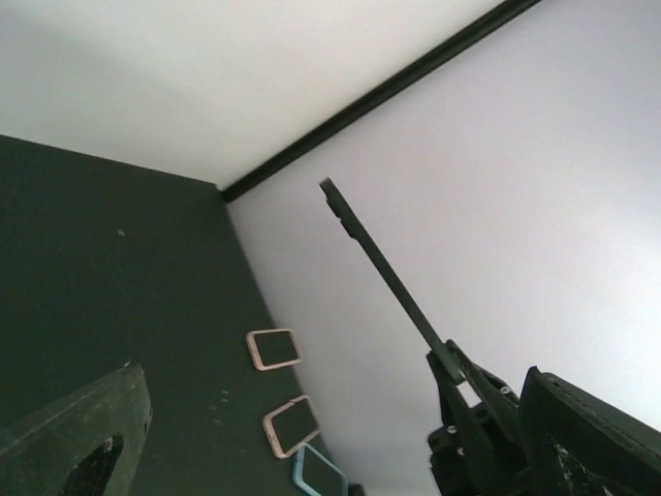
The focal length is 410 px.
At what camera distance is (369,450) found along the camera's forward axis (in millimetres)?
875

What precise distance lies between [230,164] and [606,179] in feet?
2.40

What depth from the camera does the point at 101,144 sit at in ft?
2.12

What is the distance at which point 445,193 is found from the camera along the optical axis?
32.01 inches

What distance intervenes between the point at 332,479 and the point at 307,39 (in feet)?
2.59

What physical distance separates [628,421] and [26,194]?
65.1cm

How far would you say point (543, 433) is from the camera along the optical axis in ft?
0.28

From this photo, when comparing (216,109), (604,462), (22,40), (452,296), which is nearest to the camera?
(604,462)

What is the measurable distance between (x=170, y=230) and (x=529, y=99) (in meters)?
0.71

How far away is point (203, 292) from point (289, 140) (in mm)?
387

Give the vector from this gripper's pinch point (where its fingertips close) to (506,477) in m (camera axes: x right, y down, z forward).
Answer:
(0.101, 0.100, 0.139)

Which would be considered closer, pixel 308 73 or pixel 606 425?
pixel 606 425

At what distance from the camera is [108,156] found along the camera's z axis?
0.68 m

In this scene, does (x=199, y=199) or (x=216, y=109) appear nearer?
(x=216, y=109)

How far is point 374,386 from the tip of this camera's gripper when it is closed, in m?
0.82

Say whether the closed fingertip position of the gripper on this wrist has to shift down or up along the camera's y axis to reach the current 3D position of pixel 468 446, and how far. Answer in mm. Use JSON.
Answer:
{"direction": "down", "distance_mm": 84}

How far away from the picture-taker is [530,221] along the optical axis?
0.75 metres

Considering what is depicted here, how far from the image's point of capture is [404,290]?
9.25 inches

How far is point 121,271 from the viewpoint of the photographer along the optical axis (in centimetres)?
60.0

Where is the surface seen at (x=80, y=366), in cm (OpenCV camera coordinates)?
(-30.5, 14.0, 48.5)

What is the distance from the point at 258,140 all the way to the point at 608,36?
0.67 m

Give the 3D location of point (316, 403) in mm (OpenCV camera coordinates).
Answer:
(-36, 346, 919)

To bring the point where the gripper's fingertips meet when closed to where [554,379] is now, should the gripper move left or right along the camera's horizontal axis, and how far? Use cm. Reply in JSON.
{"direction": "right", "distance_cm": 4.6}

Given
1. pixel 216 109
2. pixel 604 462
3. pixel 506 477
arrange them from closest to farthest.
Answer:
pixel 604 462 → pixel 506 477 → pixel 216 109

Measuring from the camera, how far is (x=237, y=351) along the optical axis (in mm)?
738

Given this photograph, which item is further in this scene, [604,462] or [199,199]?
[199,199]

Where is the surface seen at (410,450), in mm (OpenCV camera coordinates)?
(163, 416, 842)
